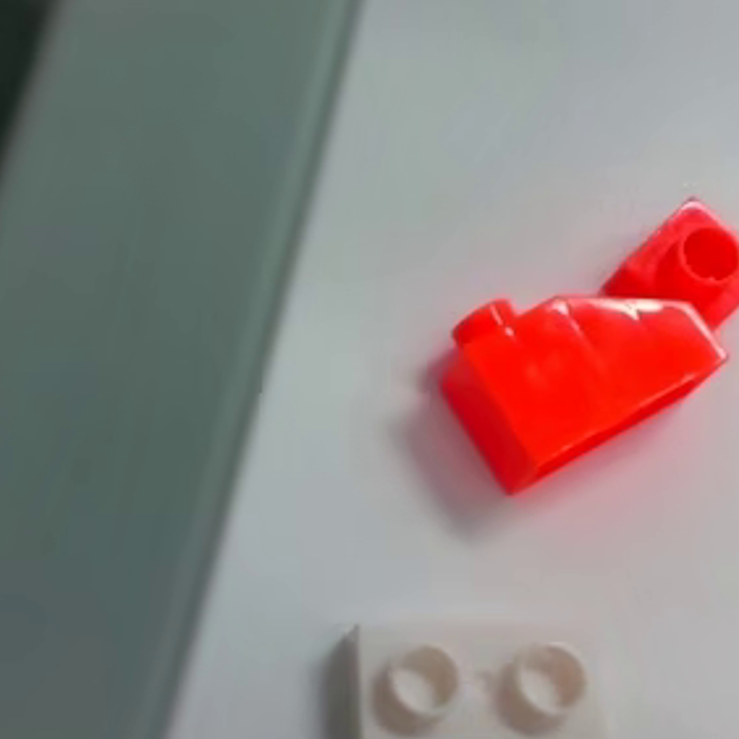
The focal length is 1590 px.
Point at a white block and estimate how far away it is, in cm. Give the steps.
Location: (470, 698)
Edge pixels: (352, 694), (598, 694)
Span in pixels = 598 - 352 = 246 px
Actual span ≈ 3.1 cm
Distance from the camera = focal length * actual span / span in pixels = 1590 * 3.1 / 246 = 20.0 cm
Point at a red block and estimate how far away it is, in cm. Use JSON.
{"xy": [575, 378], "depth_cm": 21.2}
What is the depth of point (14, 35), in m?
0.232
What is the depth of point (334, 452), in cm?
22.0
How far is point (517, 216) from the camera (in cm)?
23.4
